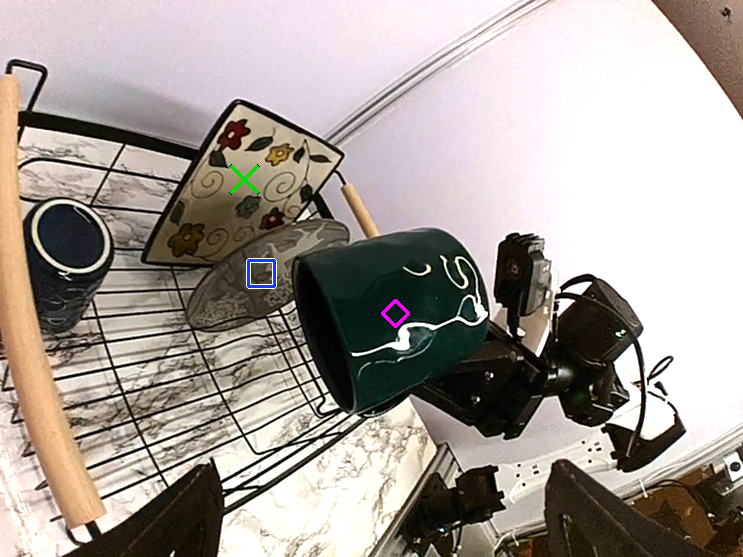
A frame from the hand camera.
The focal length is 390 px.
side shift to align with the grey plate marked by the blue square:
13.9 cm left.
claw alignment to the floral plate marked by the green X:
15.6 cm left, then 2.3 cm up.
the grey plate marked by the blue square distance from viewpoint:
44.5 cm.
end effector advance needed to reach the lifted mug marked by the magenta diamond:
9.7 cm.
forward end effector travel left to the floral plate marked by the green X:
36.9 cm.
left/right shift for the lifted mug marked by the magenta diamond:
0.6 cm right.
